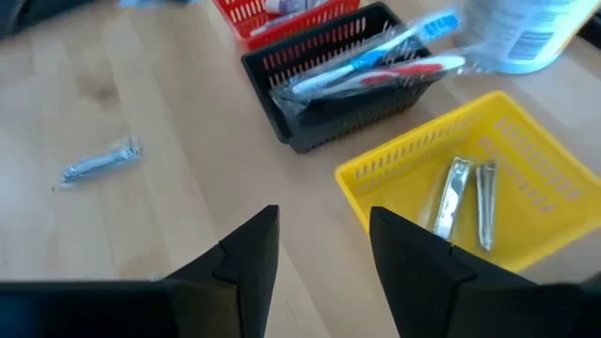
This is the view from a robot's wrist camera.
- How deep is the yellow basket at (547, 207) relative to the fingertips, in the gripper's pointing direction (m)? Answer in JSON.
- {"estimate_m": 0.110}
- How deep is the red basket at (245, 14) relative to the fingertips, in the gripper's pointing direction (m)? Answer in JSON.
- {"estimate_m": 0.334}
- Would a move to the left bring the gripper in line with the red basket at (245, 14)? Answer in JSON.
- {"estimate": true}
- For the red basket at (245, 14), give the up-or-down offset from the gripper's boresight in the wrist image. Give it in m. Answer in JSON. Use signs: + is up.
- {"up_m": 0.103}
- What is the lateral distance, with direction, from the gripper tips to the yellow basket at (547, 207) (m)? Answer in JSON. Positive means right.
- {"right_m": 0.180}
